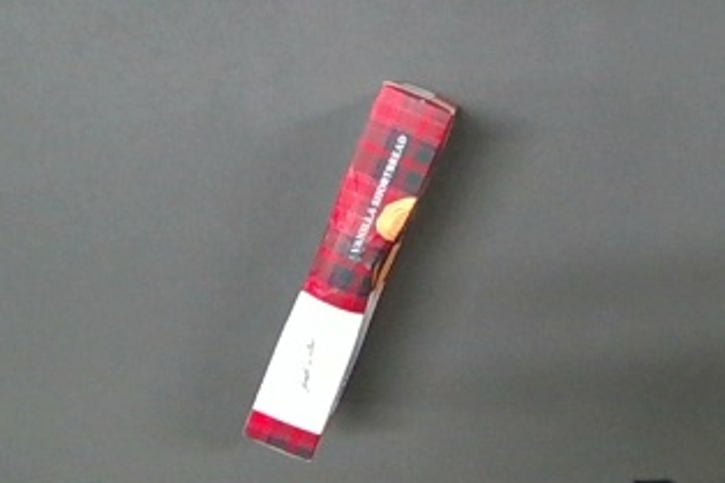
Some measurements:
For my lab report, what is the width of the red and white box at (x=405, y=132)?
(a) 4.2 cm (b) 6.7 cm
a
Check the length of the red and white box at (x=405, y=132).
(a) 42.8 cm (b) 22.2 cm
b
